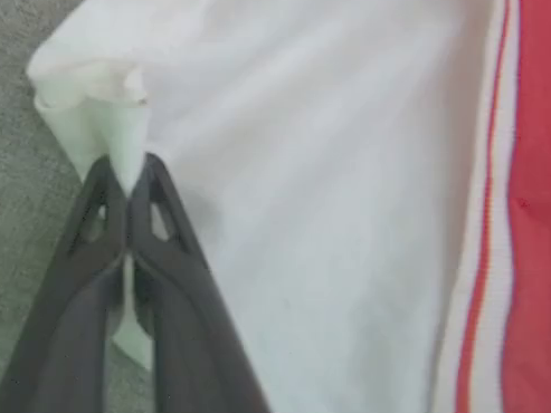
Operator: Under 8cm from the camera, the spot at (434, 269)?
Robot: No
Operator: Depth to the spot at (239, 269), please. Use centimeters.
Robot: Approx. 11cm
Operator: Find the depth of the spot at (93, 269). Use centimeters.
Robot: Approx. 7cm
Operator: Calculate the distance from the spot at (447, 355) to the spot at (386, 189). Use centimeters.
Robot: Approx. 3cm
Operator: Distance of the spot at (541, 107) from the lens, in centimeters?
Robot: Approx. 15cm
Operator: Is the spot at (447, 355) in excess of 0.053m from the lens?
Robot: Yes
